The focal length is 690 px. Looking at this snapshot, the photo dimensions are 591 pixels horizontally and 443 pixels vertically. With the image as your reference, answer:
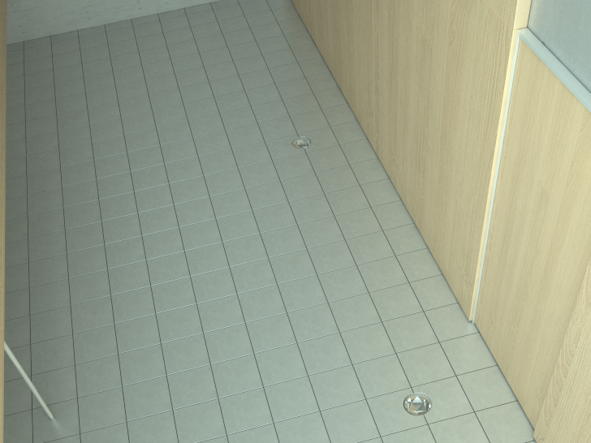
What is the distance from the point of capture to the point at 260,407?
4.55 metres

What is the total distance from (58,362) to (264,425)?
170cm

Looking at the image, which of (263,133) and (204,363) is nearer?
(204,363)

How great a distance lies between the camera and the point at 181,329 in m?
5.21

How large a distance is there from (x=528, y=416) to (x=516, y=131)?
173 centimetres

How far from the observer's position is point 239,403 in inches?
181

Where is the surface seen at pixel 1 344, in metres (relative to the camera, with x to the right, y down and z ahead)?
(-1.74, 0.71, 4.06)

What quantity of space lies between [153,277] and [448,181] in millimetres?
2420

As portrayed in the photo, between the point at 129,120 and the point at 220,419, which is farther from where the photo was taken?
the point at 129,120

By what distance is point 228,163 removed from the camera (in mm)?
6813

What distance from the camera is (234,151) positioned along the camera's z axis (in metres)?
6.96

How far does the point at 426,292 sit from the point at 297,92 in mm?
3134

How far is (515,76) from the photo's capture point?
3826 mm

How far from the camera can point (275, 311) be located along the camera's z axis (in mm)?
5261

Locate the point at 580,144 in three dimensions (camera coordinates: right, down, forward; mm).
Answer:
(1275, -327, 3290)

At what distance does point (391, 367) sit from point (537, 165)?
171cm

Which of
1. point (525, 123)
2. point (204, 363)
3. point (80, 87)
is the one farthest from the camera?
point (80, 87)

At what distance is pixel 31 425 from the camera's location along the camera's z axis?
15.2ft

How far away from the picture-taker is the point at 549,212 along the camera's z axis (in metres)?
3.65

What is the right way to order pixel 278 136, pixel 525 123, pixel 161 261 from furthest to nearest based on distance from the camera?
1. pixel 278 136
2. pixel 161 261
3. pixel 525 123

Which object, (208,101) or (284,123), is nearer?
(284,123)

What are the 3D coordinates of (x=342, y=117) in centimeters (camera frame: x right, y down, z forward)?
(46, -96, 722)

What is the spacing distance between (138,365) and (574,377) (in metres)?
2.99
